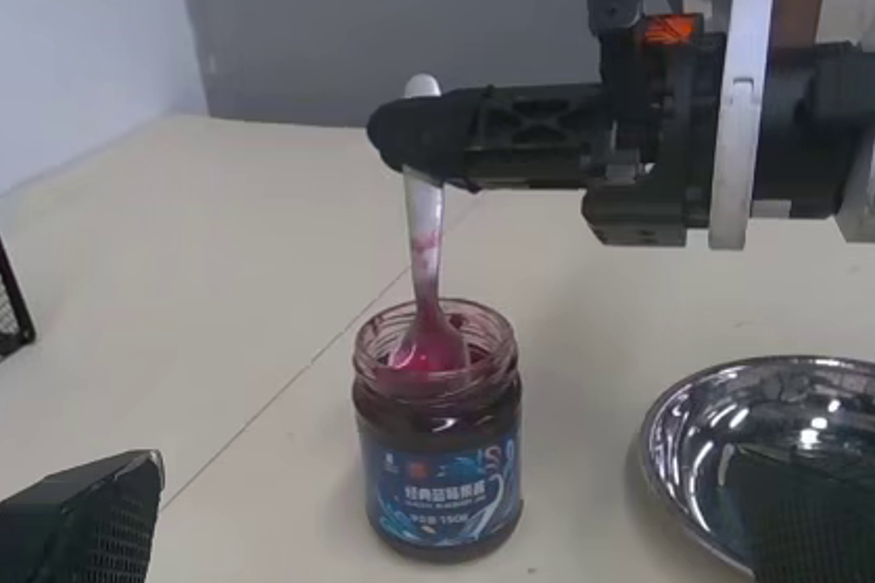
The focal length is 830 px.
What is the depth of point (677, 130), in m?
0.217
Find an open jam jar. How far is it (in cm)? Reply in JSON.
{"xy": [435, 435], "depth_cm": 25.1}
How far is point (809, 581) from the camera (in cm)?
8.3
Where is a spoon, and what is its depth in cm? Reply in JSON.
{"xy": [427, 255], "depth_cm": 26.6}
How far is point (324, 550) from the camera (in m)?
0.301
